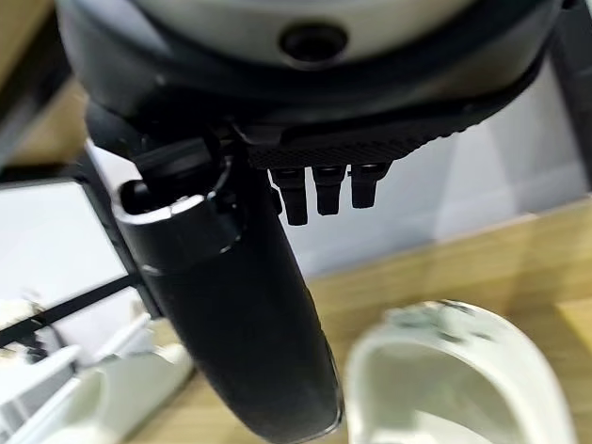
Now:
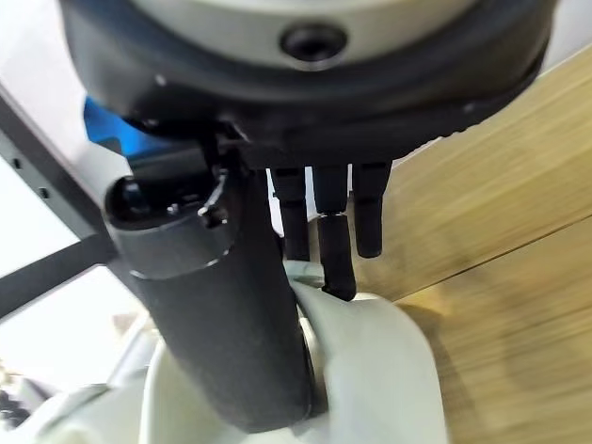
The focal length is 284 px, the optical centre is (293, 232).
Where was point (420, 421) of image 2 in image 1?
[229, 422]
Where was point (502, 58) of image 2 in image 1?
on the gripper
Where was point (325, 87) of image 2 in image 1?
on the gripper
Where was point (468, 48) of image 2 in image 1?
on the gripper
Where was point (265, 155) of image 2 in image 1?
on the gripper
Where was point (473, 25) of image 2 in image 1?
on the gripper
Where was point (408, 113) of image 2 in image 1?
on the gripper
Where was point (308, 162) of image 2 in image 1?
on the gripper
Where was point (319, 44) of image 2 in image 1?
on the gripper
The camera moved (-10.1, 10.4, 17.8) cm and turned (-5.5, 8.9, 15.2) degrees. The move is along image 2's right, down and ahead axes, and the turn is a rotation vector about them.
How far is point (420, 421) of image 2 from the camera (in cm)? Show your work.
Match in image 1: (229, 422)
Lens distortion: small
With the camera's turn undone = (229, 422) rotated by (5.5, -8.9, -15.2) degrees = (235, 406)
Parallax in x = 235 - 420 = -185 px
Pixels from centre = 235 - 293 = -58 px
Depth = (focal length * move right - pixels from centre * move ahead) / parallax = (284 * (-10.1) - (-58) * 17.8) / (-185) = (-2868.4 - (-1032.4)) / (-185) = -1836 / (-185) = 9.9 cm
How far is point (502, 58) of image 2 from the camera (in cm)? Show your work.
Match in image 1: it moves with the camera, so can't triangulate
Estimated depth ~ 4.7 cm
